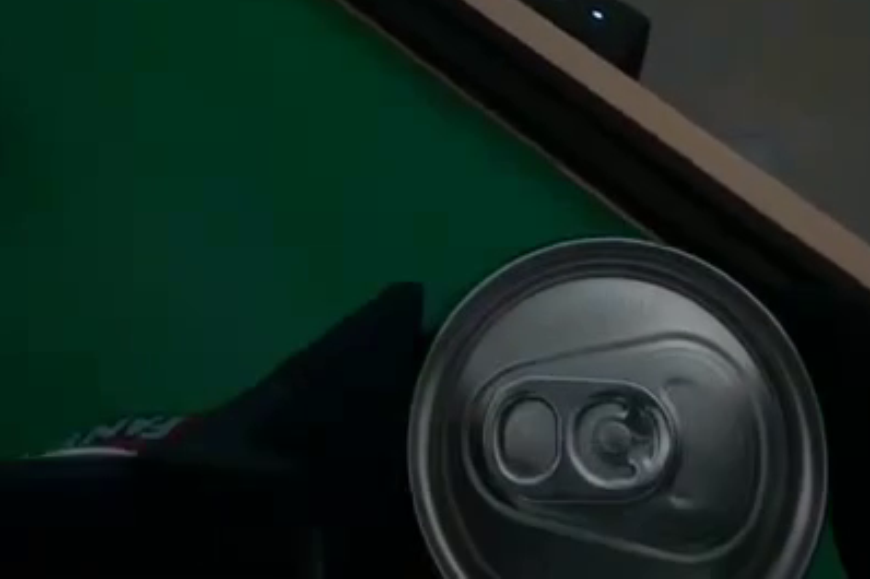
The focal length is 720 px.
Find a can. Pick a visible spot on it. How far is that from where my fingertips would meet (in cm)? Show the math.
Where the fingertips would meet: pixel (591, 313), depth ≈ 10.9 cm
Can: pixel (617, 435), depth ≈ 8.8 cm
Forward = object depth − fingertip depth = 8.8 − 10.9 = -2.1 cm
Right of the fingertips ≈ 0.1 cm
Down from the fingertips ≈ 1.2 cm
Total distance = √(forward² + right² + down²) = √((-2.1)² + 0.1² + 1.2²) = 2.4 cm
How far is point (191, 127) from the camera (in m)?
0.249
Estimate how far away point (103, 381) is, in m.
0.219
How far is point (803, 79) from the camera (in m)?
1.031
